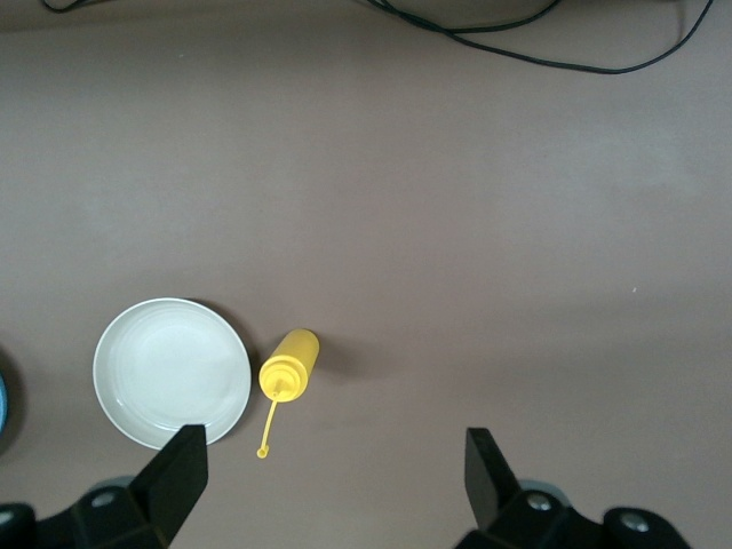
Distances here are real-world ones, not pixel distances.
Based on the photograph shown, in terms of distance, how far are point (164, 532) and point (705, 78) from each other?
714 millimetres

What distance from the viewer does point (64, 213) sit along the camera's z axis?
56.0 centimetres

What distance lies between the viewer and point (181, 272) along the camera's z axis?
567 mm

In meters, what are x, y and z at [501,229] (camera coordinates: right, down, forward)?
(0.169, -0.060, 0.564)

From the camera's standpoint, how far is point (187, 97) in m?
0.545

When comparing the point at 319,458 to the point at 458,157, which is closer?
the point at 458,157

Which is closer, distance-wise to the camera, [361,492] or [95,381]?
[95,381]

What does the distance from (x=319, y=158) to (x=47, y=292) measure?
39.4cm

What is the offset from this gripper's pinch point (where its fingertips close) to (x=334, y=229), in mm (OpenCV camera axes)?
(-33, -120, 399)

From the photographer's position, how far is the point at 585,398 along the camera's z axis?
584mm

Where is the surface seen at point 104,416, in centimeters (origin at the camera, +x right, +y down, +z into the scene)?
(-35.3, 18.7, 58.5)

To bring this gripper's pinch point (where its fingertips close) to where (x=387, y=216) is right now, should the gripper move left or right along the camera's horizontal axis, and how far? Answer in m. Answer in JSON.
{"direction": "right", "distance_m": 0.034}

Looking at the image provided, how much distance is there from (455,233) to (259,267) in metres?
0.254

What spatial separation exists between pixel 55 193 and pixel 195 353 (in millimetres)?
269

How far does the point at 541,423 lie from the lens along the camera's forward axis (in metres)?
0.587

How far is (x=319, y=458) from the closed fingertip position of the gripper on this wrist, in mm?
469

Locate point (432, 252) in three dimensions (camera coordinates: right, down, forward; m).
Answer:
(0.082, -0.031, 0.566)

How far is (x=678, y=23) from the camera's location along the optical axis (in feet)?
1.774

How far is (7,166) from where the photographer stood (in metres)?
0.554

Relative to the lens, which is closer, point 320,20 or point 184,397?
point 320,20

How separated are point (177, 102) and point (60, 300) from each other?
29.8 cm

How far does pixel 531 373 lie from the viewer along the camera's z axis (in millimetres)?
581

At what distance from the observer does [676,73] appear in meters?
0.546

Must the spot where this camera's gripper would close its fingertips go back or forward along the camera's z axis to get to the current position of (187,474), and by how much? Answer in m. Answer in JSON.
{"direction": "back", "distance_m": 0.030}

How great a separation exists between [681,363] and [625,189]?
24.3 cm
